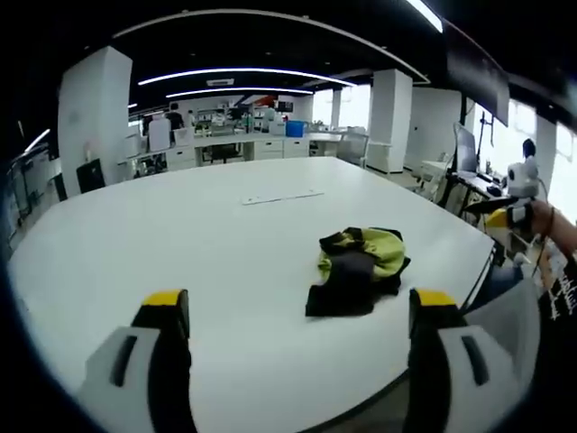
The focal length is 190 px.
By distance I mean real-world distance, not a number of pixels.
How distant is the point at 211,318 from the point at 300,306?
0.467ft

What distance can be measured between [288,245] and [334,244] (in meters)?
0.118

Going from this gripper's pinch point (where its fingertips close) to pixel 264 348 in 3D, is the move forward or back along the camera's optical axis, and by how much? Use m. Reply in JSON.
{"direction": "forward", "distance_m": 0.081}

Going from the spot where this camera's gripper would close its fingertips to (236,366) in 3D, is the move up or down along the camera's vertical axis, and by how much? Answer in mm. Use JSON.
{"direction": "down", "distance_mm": 147}

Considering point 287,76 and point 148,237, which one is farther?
point 287,76

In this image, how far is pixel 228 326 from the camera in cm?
23.0

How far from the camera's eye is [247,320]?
244 mm

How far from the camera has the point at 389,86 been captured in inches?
132.23

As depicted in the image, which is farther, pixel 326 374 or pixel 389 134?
pixel 389 134

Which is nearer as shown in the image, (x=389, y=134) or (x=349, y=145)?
(x=349, y=145)

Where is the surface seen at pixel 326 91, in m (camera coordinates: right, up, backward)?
(1.125, 4.480, -6.007)

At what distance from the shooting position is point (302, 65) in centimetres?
418.3

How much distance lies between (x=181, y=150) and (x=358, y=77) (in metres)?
5.547

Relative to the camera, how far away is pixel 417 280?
31.3cm

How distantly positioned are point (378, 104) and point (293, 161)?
412.7 cm

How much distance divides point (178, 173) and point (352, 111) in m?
6.048

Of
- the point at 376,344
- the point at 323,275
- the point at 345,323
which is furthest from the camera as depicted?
the point at 323,275

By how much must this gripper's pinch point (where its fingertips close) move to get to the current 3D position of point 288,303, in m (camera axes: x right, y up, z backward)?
(-0.010, -0.095, -0.154)

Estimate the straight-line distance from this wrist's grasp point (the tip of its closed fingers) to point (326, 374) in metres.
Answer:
0.166

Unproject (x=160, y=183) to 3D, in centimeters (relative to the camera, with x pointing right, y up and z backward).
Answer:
(-67.9, 14.2, -76.3)

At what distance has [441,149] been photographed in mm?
3607

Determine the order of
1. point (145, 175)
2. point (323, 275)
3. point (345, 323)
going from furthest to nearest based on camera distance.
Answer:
point (145, 175)
point (323, 275)
point (345, 323)

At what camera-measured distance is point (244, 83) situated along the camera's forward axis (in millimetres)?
5500

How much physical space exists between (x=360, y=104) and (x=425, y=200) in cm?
575.2

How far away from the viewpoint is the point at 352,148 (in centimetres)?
275.8

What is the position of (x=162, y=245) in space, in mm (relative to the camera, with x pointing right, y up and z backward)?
(-322, -81, -371)

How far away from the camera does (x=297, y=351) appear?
0.204m
